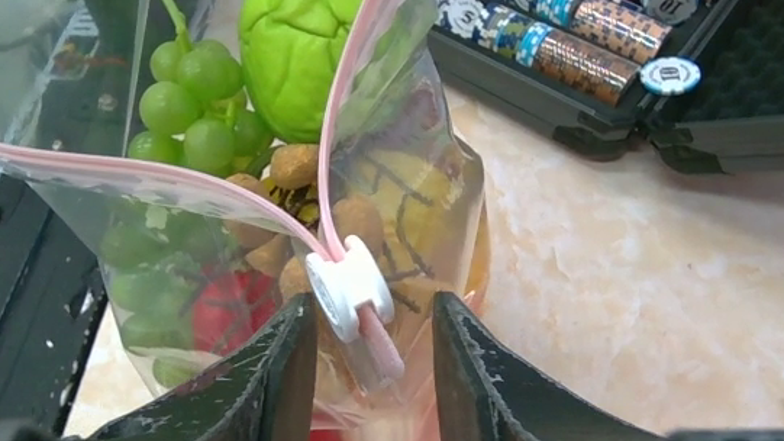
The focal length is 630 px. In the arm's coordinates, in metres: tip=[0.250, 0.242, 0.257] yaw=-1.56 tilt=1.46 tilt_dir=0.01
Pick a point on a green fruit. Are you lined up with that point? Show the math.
Green fruit: pixel (209, 71)
Going straight down, the gripper lands at: (375, 308)
Offset right in the image ~ -0.063 m
Offset up in the image ~ 0.109 m
Image right, in the arm's axes = (cos(yaw), sin(yaw)) = (cos(-1.56), sin(-1.56)) = (0.011, -1.000)
Image up, in the arm's axes = (-sin(yaw), cos(yaw)) = (1.000, 0.011)
Move = offset right * image right + offset up * image up = -0.063 * (0.011, -1.000) + 0.109 * (1.000, 0.011) = (0.108, 0.064) m
New position = tip + move = (0.250, 0.242) + (0.108, 0.064) = (0.358, 0.306) m
Length of the move = sqrt(0.108**2 + 0.064**2) = 0.126 m
Lined up (within 0.02 m)? 0.126 >= 0.02, so no
